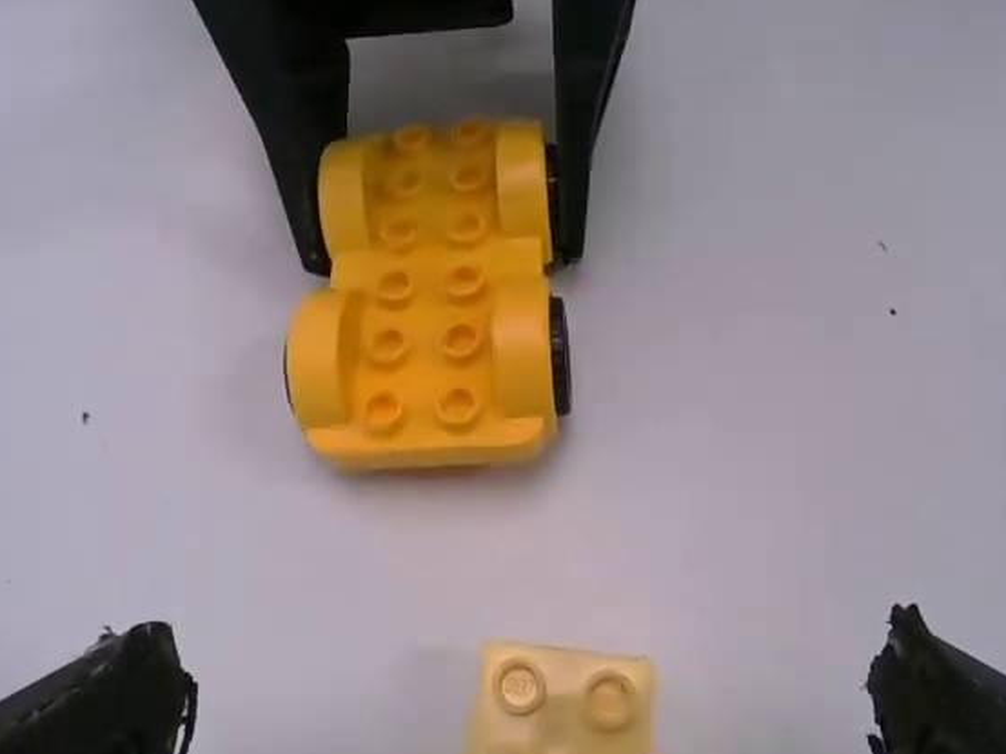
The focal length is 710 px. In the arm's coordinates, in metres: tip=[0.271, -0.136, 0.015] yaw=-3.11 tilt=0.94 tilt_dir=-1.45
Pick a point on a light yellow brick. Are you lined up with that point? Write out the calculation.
Light yellow brick: at (560, 740)
Going straight down, the gripper lands at: (550, 694)
Error right in the image: about 0.002 m
Error up in the image: about -0.008 m
Image right, in the arm's axes = (cos(yaw), sin(yaw)) = (cos(-3.11), sin(-3.11)) = (-1.000, -0.032)
Image up, in the arm's axes = (-sin(yaw), cos(yaw)) = (0.032, -1.000)
Move = error right * image right + error up * image up = 0.002 * (-1.000, -0.032) + (-0.008) * (0.032, -1.000) = (-0.002, 0.008) m
New position = tip + move = (0.271, -0.136) + (-0.002, 0.008) = (0.269, -0.128) m
Length of the move = sqrt((-0.002)^2 + 0.008^2) = 0.008 m
Lined up (within 0.02 m)? 0.008 < 0.02, so yes
